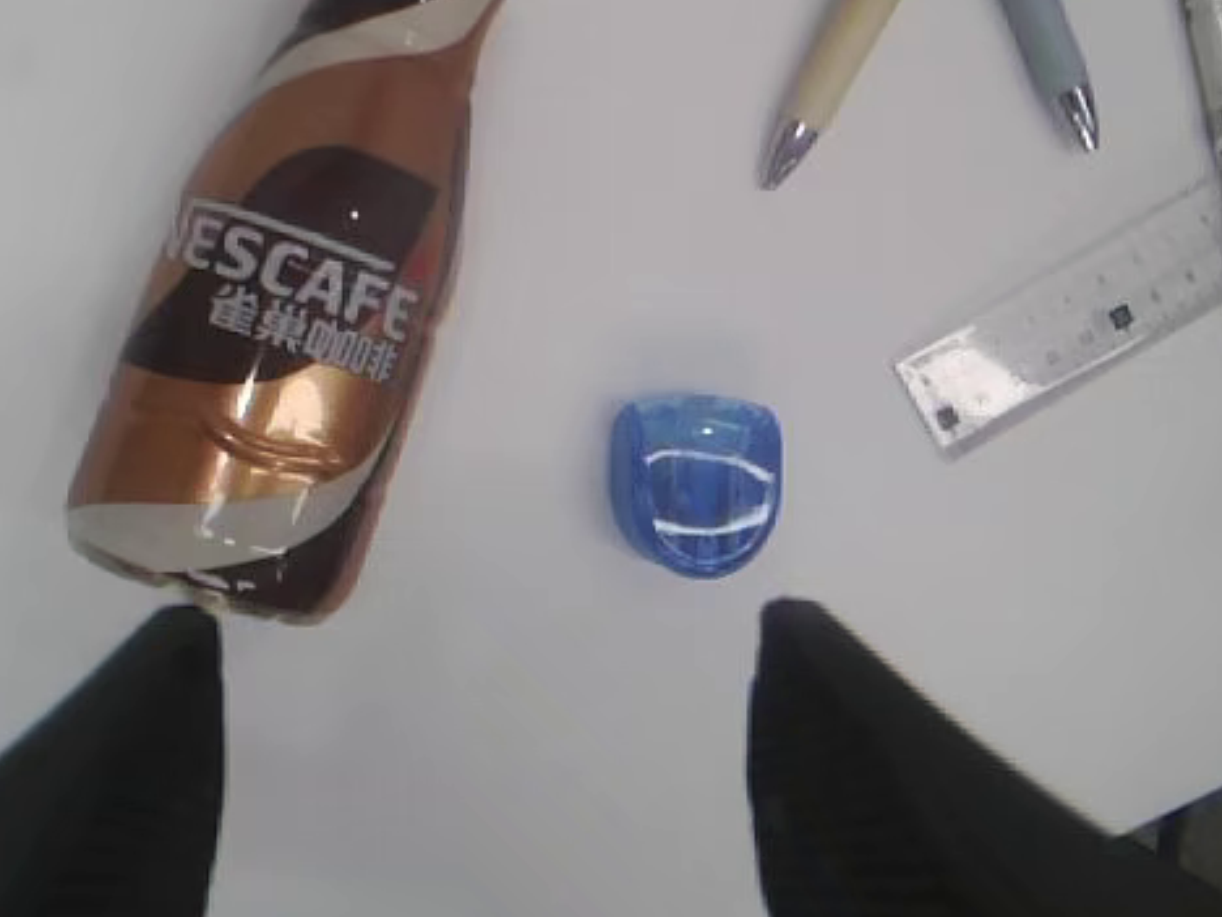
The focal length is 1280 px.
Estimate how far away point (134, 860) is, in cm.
9.3
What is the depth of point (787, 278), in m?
0.307
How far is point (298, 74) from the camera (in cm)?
24.1
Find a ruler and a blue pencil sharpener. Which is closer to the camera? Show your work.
Ruler: at (1171, 267), depth ≈ 32.3 cm
Blue pencil sharpener: at (693, 458), depth ≈ 28.4 cm
Comparison: 28.4 < 32.3
Closer to the camera: blue pencil sharpener
